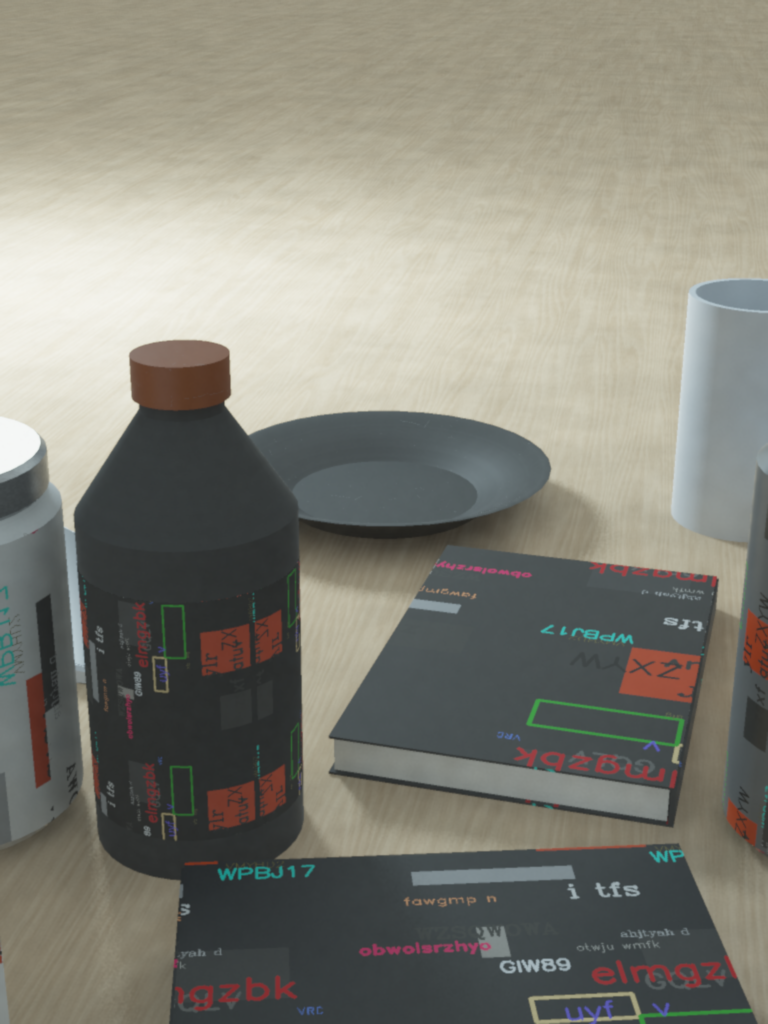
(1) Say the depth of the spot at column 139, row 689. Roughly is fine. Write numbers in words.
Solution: forty-six centimetres
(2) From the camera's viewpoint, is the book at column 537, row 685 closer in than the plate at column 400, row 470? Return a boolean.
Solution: true
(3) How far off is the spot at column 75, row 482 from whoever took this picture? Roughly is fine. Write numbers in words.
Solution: eighty-one centimetres
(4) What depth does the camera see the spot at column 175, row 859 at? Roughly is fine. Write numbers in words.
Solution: forty-nine centimetres
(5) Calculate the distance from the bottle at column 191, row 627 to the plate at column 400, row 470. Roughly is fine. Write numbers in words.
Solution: thirty-eight centimetres
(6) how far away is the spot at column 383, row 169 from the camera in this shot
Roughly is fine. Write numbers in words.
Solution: one hundred seventy-two centimetres
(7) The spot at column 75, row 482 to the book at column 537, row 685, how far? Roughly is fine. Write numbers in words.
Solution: thirty-three centimetres
